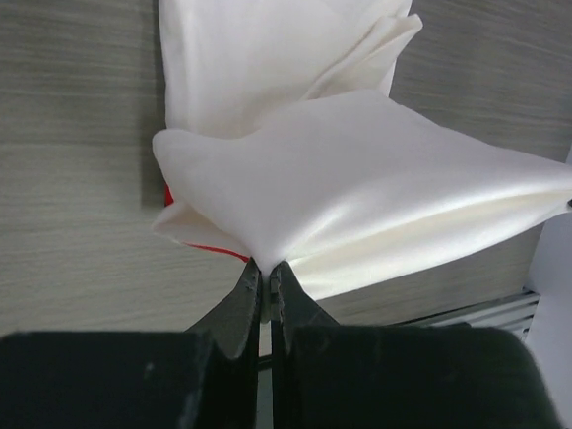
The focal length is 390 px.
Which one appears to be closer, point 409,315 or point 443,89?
point 443,89

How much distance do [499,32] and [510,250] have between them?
0.340 m

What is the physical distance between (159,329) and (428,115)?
14.50 inches

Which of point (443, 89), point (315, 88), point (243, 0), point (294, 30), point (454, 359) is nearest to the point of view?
point (454, 359)

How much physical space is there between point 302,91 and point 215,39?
90 mm

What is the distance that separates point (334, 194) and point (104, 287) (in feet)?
0.785

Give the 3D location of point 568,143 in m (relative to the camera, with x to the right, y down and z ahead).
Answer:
(0.443, -0.112, 0.610)

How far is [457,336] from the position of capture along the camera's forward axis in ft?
0.112

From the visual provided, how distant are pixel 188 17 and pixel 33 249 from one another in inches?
8.17

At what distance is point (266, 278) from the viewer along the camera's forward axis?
124mm

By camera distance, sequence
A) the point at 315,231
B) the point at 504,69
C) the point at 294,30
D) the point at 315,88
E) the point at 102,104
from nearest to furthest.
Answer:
the point at 315,231
the point at 102,104
the point at 294,30
the point at 315,88
the point at 504,69

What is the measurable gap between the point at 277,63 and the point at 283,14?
3.8 cm

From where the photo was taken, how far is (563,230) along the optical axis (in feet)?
2.244

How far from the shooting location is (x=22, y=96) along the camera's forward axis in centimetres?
24.9

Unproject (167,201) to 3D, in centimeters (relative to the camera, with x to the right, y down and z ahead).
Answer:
(-9.7, -1.1, 31.6)

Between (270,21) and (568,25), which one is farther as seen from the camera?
(568,25)

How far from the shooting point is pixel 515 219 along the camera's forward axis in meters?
0.228

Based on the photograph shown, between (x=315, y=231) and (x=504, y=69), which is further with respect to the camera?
(x=504, y=69)

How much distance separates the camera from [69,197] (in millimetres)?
282

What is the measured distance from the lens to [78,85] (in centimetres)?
26.3

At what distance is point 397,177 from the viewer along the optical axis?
0.607ft

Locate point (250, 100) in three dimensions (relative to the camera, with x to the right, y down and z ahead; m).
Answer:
(-0.030, -0.097, 0.328)

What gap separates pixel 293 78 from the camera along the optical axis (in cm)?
34.2
